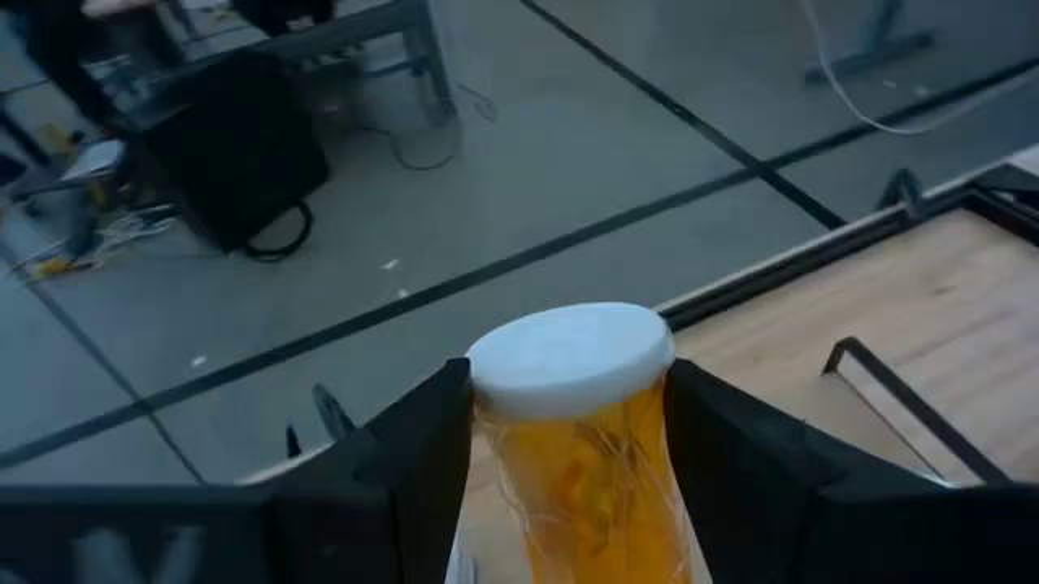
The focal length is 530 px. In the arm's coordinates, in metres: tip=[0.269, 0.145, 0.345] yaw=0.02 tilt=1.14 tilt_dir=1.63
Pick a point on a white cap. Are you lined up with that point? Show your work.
White cap: pixel (572, 357)
Going straight down, the gripper lands at: (571, 388)
Offset right in the picture ≈ 0.000 m
Offset up in the picture ≈ 0.000 m
Picture right, in the arm's axes = (cos(yaw), sin(yaw)) = (cos(0.02), sin(0.02)) = (1.000, 0.020)
Picture up, in the arm's axes = (-sin(yaw), cos(yaw)) = (-0.020, 1.000)
Move = offset right × picture right + offset up × picture up = 0.000 × (1.000, 0.020) + 0.000 × (-0.020, 1.000) = (0.000, 0.000) m
New position = tip + move = (0.269, 0.145) + (0.000, 0.000) = (0.269, 0.145) m
Distance to move = √(0.000² + 0.000²) = 0.000 m
Lined up (within 0.02 m)? 0.000 < 0.02, so yes
